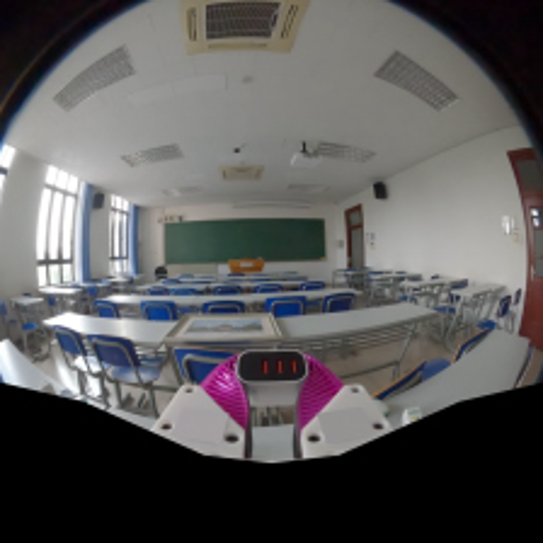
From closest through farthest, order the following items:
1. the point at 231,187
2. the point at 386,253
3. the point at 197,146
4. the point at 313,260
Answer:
the point at 197,146 → the point at 386,253 → the point at 231,187 → the point at 313,260

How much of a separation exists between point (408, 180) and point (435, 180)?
0.870 meters

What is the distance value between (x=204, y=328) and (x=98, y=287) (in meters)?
3.379

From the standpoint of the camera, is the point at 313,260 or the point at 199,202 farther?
the point at 313,260

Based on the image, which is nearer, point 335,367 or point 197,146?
point 335,367

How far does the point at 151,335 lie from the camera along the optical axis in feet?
3.353

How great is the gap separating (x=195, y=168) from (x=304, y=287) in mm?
3317

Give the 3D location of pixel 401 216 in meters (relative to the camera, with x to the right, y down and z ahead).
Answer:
(3.013, -1.252, 4.167)

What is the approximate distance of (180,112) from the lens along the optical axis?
6.315ft

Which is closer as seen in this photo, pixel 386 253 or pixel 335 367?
pixel 335 367

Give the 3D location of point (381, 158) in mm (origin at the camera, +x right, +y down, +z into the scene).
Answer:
(2168, -2207, 3339)

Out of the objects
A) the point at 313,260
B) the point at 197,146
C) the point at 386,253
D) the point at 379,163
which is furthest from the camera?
the point at 313,260

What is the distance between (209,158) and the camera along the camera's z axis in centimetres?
351.1

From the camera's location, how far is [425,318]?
118.1 cm

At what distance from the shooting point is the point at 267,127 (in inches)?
101.58

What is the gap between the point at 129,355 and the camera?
86.8 cm

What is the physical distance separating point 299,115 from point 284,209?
4981 millimetres

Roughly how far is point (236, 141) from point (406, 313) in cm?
332.8

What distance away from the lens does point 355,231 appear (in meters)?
6.474

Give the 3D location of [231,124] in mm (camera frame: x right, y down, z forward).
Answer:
(-572, -2068, 2448)

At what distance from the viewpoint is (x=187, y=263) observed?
6.623m

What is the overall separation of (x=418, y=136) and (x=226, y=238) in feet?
20.020

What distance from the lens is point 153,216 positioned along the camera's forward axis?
20.912 ft
